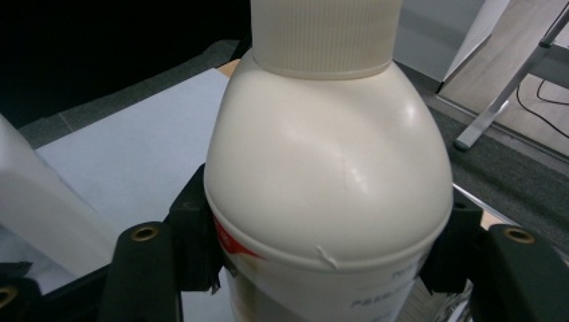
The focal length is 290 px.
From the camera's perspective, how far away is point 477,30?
145.6 centimetres

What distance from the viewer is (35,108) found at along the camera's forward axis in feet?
4.143

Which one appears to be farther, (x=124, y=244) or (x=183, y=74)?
(x=183, y=74)

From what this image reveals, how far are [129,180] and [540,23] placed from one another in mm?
2917

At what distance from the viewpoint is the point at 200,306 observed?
0.302m

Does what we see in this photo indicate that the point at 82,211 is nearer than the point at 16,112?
Yes

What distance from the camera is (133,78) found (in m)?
1.486

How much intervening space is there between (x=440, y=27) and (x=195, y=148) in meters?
1.442

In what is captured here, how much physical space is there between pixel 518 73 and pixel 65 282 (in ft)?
5.587

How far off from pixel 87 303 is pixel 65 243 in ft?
0.776

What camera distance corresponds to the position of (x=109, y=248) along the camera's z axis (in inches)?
11.70

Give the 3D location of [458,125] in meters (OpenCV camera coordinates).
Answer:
(0.857, -0.173, 1.426)

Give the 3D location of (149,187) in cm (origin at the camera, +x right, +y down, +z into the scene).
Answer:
(-18.1, 3.6, 39.2)

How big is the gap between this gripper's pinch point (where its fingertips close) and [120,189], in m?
0.359

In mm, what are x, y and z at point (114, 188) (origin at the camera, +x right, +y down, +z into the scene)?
(-227, 37, 389)

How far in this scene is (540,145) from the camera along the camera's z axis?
1.357 meters

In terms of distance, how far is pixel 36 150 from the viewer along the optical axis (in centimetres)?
42.4

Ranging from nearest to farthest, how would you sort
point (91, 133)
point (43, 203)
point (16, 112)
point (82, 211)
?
point (43, 203)
point (82, 211)
point (91, 133)
point (16, 112)

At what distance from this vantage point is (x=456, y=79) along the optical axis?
166.0cm

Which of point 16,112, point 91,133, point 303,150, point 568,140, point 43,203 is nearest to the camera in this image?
point 303,150

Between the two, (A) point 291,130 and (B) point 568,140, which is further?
(B) point 568,140

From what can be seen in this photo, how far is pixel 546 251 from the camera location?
62mm

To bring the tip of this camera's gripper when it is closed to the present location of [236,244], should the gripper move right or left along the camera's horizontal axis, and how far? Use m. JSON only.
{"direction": "left", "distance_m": 0.019}

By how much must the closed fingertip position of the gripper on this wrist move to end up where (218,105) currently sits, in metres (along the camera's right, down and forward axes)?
(-0.122, -0.102, 0.391)

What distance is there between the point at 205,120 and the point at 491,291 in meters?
0.458

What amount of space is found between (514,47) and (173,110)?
2.317 meters

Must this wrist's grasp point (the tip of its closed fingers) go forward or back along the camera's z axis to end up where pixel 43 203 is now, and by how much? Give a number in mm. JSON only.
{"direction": "forward", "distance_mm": 104}
